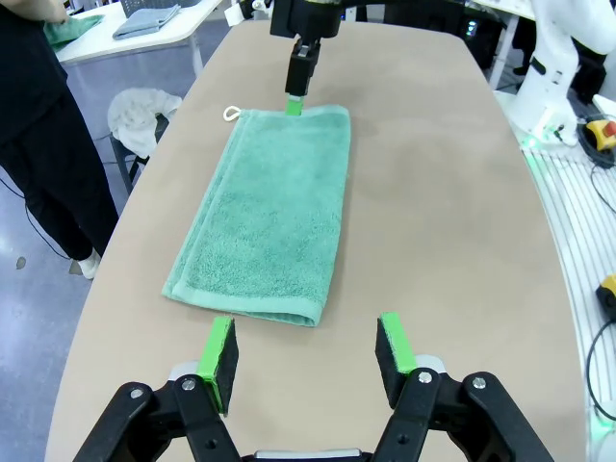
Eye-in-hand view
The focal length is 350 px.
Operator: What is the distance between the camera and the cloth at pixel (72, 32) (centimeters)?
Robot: 86.3
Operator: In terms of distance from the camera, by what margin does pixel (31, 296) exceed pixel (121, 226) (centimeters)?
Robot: 88.3
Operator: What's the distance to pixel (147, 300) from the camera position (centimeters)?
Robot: 36.1
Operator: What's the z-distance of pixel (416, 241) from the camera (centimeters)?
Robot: 40.2
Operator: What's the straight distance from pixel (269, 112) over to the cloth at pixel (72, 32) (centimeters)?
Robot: 96.4
